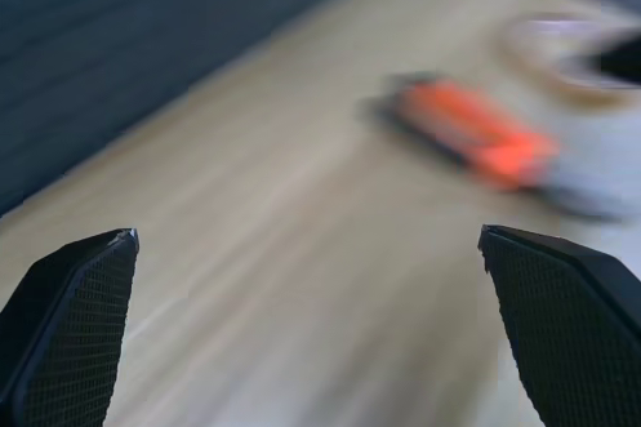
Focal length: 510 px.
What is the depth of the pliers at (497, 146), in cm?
31.6
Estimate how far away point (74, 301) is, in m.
0.07
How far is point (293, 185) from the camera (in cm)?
29.0
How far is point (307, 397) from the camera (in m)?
0.22
